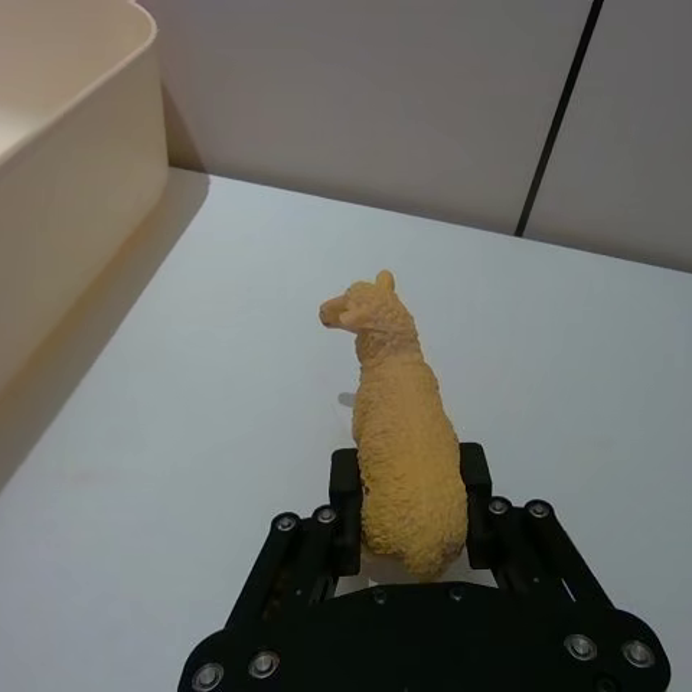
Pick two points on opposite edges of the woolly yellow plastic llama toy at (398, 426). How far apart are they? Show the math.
True span ≈ 2.8 cm
Edges: (354, 435), (449, 418)
Span in the image = √((449 - 354)² + (435 - 418)²) = 97 px
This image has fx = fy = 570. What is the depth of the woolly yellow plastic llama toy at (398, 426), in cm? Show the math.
Depth = focal length × true span / span in the image = 570 × 2.8 / 97 = 16.5 cm
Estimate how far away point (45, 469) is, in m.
0.184
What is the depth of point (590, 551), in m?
0.192
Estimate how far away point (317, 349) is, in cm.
23.0
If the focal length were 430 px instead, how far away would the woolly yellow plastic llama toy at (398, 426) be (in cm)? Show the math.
Depth = focal length × true span / span in the image = 430 × 2.8 / 97 = 12.4 cm
